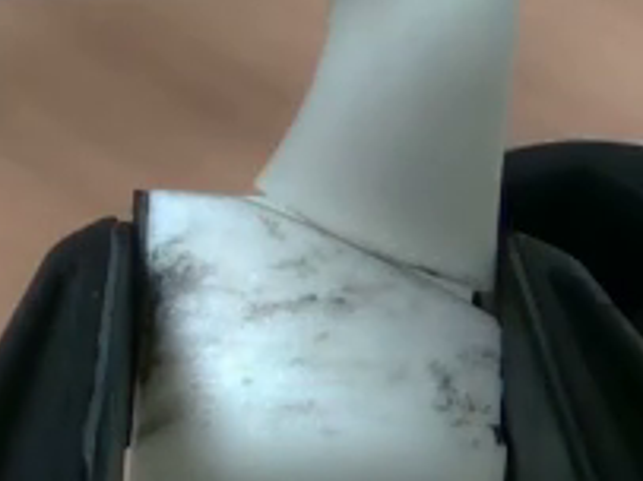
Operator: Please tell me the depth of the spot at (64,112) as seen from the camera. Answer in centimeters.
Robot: 56.2 cm
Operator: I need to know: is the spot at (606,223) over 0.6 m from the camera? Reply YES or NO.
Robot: NO
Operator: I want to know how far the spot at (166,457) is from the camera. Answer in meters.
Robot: 0.114 m
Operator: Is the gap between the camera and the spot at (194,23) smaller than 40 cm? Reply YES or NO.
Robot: NO
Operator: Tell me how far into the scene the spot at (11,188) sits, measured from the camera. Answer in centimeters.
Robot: 52.8 cm
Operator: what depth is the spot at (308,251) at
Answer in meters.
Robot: 0.117 m
